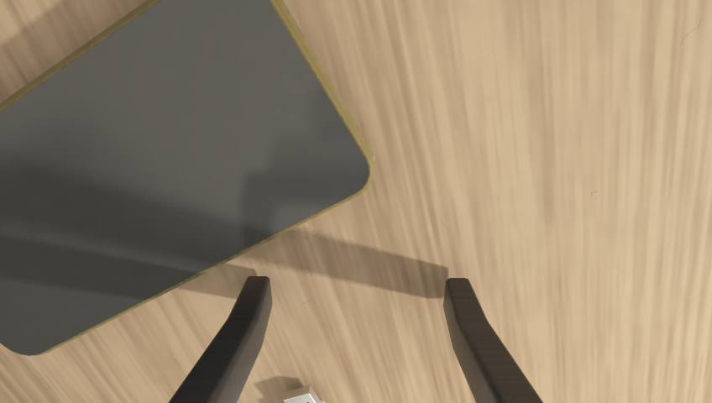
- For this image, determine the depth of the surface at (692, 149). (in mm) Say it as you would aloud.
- one hundred fifty-one millimetres
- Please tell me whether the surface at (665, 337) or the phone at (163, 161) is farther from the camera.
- the surface at (665, 337)
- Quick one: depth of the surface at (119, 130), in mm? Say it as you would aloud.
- one hundred thirty-eight millimetres
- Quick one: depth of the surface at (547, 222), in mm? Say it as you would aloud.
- one hundred sixty-four millimetres
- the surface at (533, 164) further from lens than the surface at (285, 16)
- yep
